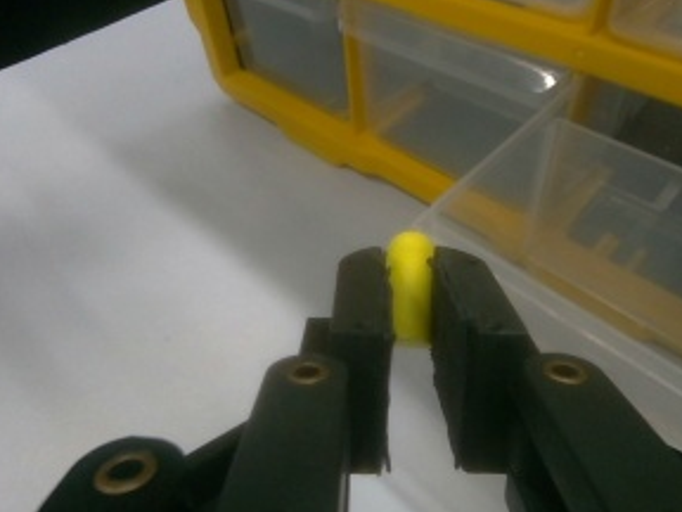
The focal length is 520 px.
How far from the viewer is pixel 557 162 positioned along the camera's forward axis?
181mm

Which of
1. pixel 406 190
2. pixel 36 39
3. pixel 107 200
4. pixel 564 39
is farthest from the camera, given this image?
pixel 36 39

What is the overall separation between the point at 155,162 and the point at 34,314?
0.122m

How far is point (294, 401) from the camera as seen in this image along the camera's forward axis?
0.063 meters

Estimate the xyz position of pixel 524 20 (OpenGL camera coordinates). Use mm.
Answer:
(66, 84, -180)

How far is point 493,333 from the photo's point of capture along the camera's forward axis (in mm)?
71

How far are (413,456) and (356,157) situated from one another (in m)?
0.168

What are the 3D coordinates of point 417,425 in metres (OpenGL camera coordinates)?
(0.032, -0.069, -0.210)

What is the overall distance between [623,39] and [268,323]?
0.185 m

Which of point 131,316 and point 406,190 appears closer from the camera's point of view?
point 131,316

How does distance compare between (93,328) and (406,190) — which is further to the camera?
(406,190)

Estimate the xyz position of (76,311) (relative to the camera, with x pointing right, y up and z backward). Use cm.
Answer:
(-13.4, -2.8, -26.6)

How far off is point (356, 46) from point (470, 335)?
0.222 m

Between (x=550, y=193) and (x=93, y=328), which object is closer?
(x=550, y=193)

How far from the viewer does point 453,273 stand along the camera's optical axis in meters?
0.087

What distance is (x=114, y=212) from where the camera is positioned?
313mm

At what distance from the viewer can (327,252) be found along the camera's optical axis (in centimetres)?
27.5

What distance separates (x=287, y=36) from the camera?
0.302m

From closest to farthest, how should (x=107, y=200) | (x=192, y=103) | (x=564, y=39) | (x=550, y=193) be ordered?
(x=564, y=39) → (x=550, y=193) → (x=107, y=200) → (x=192, y=103)

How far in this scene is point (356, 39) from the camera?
10.17 inches

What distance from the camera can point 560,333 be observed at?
22.4 cm

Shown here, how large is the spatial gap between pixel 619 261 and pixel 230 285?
180mm
